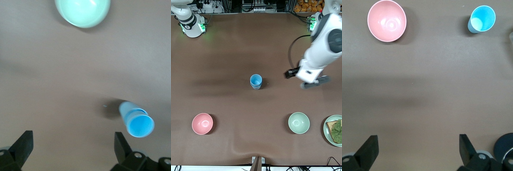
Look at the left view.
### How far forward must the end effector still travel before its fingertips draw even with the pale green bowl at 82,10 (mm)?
257

